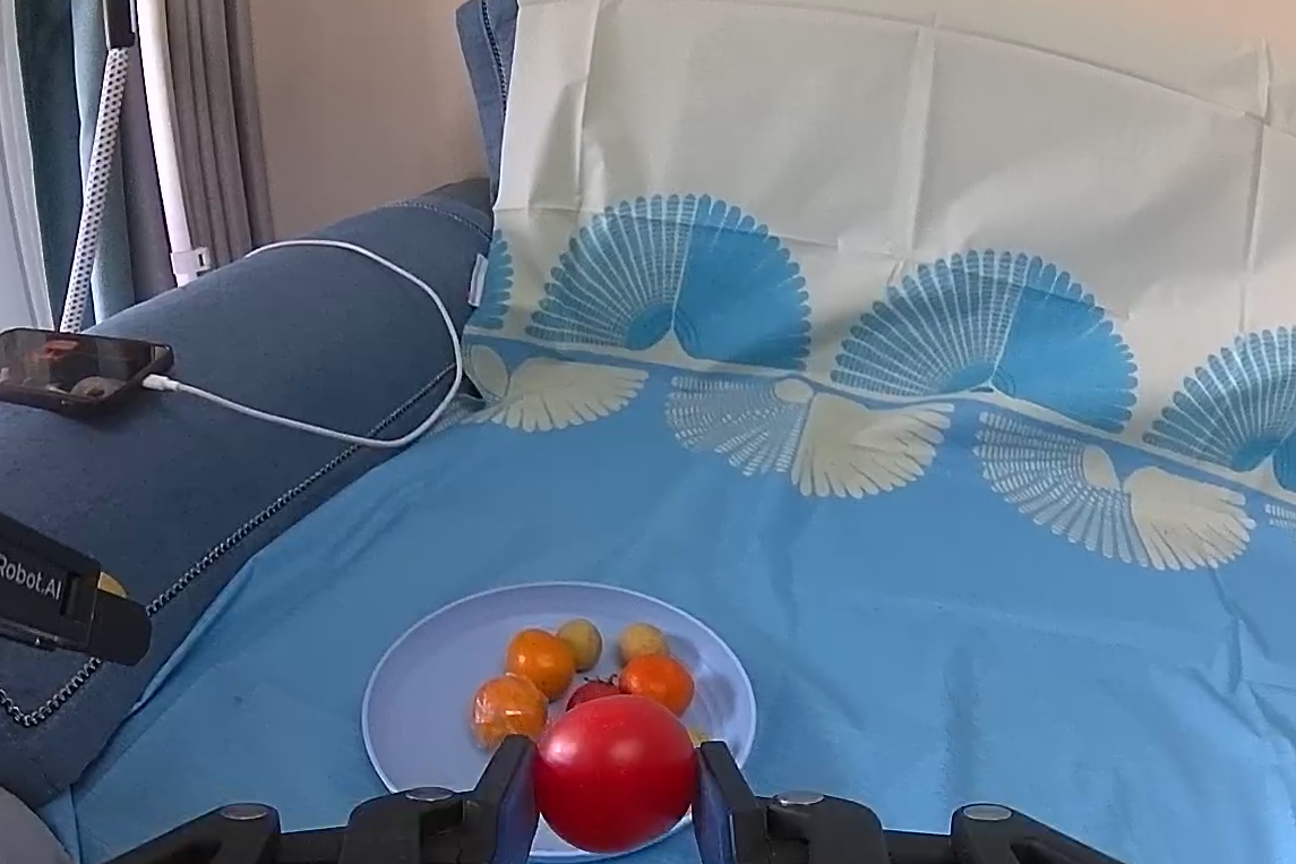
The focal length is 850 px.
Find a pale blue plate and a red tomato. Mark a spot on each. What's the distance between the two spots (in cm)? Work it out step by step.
Pale blue plate: at (414, 702), depth: about 42.7 cm
Red tomato: at (616, 763), depth: about 12.7 cm
Offset across the image: about 11.3 cm
Depth offset = 42.7 - 12.7 = 30.0 cm
Distance = sqrt(offset across the image^2 + depth offset^2) = sqrt(11.3^2 + 30.0^2) = 32.1 cm
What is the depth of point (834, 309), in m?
0.699
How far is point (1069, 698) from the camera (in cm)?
43.9
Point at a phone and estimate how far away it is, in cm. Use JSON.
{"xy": [25, 365], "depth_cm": 41.9}
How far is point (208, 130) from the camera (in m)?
0.913
